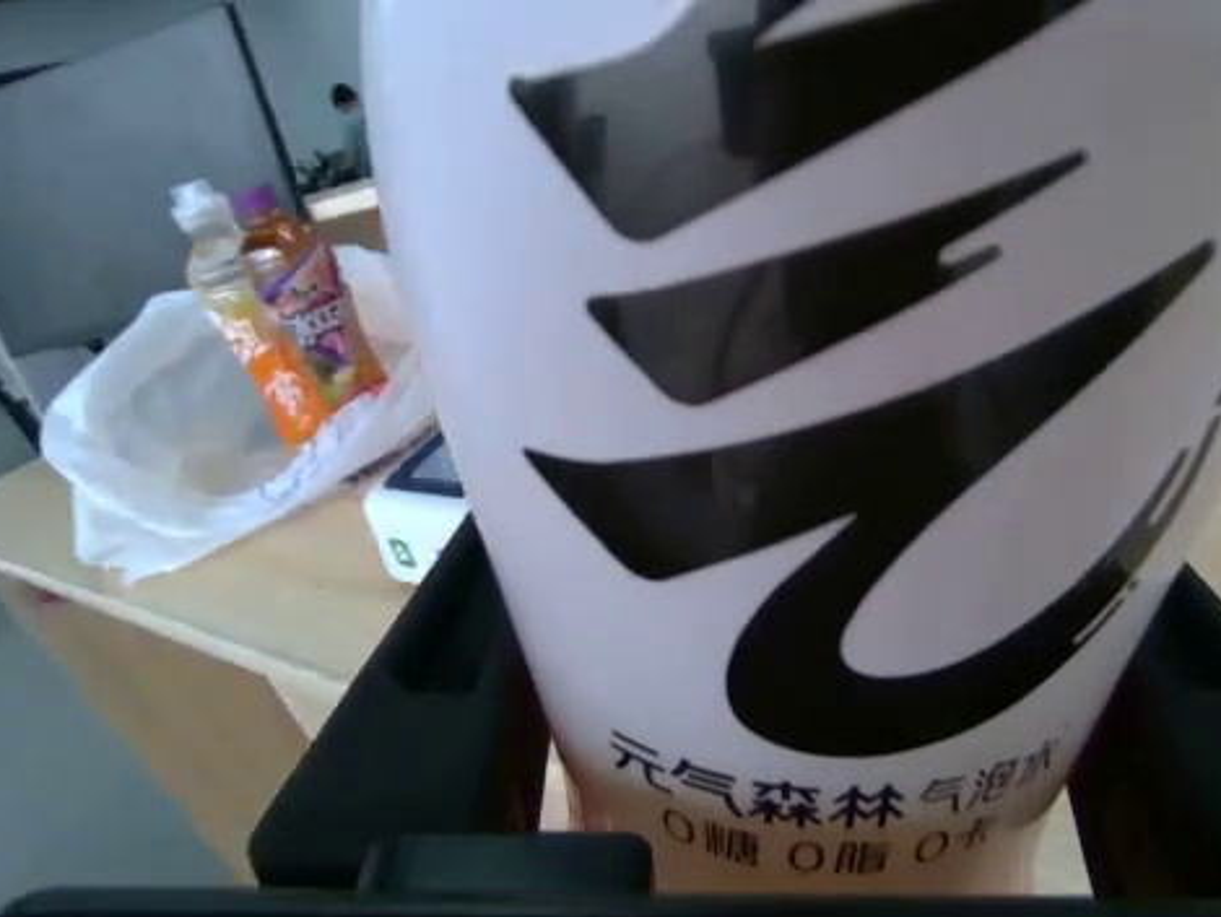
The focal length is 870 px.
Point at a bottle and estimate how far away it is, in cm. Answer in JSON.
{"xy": [302, 289], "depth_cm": 61.2}
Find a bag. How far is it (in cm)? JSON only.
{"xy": [170, 455], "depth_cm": 71.8}
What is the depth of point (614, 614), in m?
0.07
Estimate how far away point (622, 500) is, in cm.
6.1
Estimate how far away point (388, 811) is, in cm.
6.8
